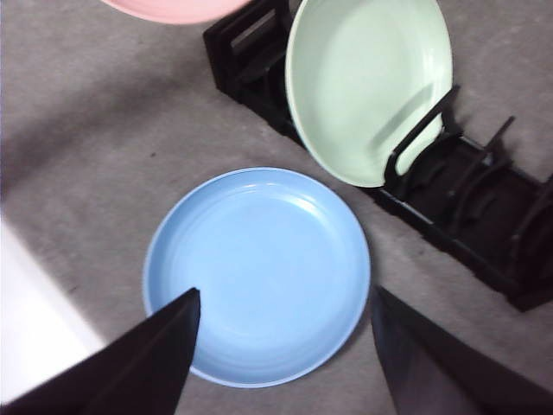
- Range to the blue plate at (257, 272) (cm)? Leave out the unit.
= 36.3
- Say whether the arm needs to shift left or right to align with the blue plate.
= left
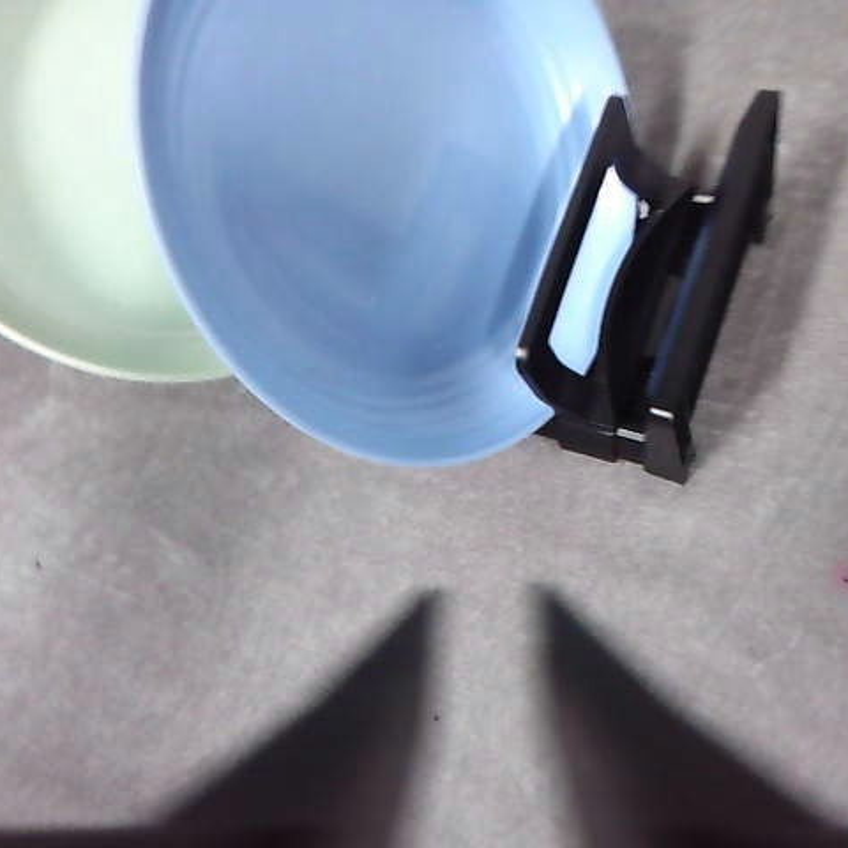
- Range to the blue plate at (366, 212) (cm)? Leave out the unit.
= 27.9
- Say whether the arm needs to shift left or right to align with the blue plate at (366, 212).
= left
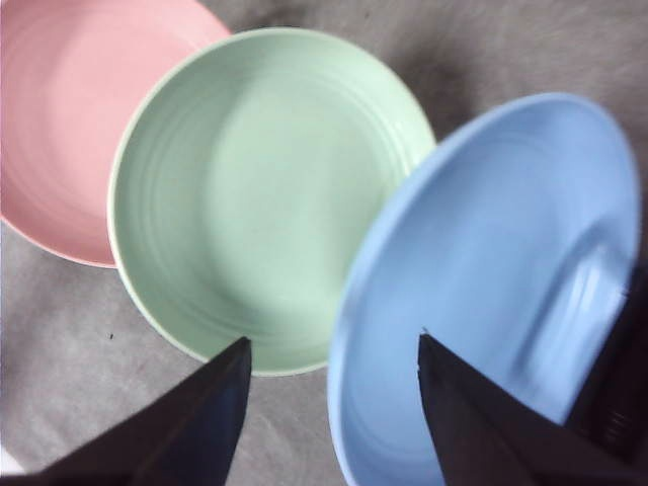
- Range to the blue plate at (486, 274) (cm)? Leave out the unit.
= 21.5
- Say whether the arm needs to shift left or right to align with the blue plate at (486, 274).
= right
